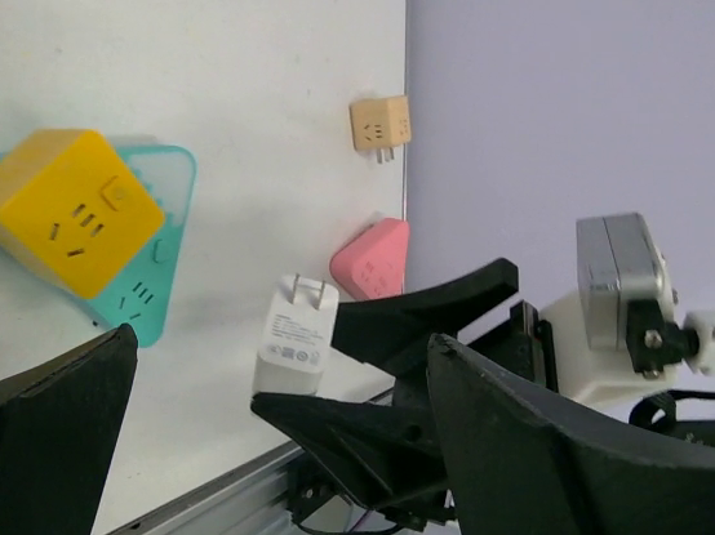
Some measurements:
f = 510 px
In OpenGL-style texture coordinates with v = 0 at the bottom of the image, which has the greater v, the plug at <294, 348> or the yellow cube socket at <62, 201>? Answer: the yellow cube socket
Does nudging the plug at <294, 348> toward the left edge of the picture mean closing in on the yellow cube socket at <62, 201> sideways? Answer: yes
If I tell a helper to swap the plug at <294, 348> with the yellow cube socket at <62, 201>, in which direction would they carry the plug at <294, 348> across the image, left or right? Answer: left
